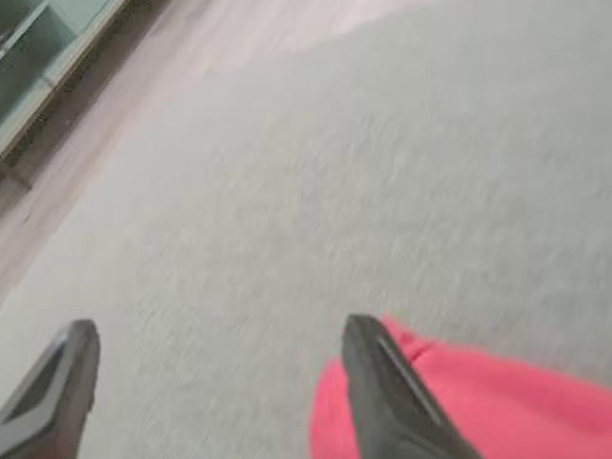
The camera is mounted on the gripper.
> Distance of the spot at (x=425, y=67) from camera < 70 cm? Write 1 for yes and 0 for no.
1
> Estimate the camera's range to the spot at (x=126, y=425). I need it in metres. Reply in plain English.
The range from the camera to the spot at (x=126, y=425) is 0.276 m.
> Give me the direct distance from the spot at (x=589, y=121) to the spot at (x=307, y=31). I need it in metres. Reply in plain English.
The distance separating the spot at (x=589, y=121) and the spot at (x=307, y=31) is roughly 1.279 m.
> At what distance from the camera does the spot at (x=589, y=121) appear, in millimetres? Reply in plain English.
The camera sees the spot at (x=589, y=121) at a depth of 239 mm.
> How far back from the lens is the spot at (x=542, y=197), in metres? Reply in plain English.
Measured from the camera, the spot at (x=542, y=197) is 0.226 m away.
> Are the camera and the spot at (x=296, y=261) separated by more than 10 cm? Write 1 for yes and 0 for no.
1
